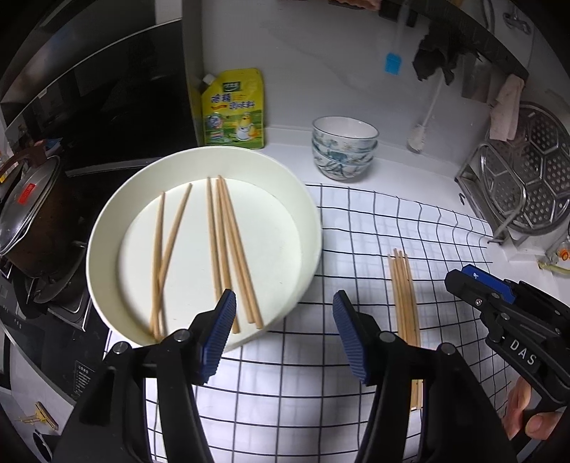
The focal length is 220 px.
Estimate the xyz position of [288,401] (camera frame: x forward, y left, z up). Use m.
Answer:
(0.194, -0.004, -0.180)

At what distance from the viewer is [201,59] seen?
292mm

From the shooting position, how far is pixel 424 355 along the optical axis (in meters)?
0.063

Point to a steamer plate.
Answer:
(527, 171)

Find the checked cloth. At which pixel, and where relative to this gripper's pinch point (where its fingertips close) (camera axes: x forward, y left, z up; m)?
(356,228), offset (0.205, -0.116, 0.052)

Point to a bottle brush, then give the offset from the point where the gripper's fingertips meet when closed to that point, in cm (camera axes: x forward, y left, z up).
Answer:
(422, 132), offset (25.2, -31.6, 27.9)

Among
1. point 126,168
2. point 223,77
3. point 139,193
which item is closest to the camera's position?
point 139,193

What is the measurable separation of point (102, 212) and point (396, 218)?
46.6 centimetres

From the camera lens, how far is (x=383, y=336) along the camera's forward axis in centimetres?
7.3

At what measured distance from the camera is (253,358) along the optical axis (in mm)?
220

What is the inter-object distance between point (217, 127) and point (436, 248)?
1.600 ft

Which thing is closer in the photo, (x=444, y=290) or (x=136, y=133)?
(x=444, y=290)

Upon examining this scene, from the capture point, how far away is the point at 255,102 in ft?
1.216

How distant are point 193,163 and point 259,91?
200 mm

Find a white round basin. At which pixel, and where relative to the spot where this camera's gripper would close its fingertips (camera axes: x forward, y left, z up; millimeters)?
(107, 228), offset (98, 246, 49)

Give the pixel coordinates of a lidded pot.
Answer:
(32,214)

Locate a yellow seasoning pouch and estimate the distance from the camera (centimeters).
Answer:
(233, 110), 37.9 centimeters

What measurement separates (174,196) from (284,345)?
27.4cm

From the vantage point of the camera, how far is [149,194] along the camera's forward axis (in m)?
0.295

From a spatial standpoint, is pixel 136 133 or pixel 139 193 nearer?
pixel 139 193

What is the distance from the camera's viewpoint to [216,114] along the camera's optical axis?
37.4 centimetres

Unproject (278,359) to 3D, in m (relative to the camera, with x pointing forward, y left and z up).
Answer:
(0.222, 0.007, -0.138)

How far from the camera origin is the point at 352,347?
8.0 cm
